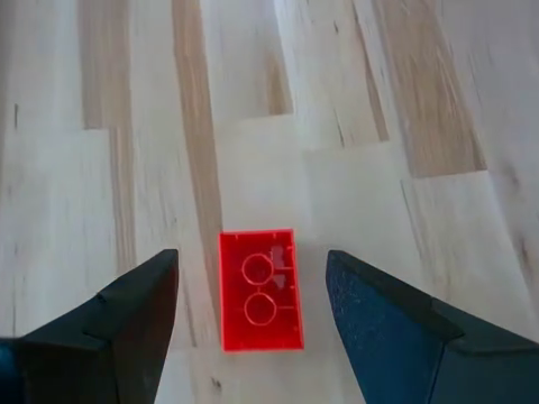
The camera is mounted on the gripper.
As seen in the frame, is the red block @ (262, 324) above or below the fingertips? The red block @ (262, 324) appears below the fingertips in the frame.
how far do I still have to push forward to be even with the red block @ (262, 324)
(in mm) 24mm in the pointing direction.
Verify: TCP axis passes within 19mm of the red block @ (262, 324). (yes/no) No.
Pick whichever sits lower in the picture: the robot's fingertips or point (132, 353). In the picture, point (132, 353) appears lower than the robot's fingertips.
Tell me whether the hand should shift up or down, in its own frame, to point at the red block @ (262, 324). Move down.
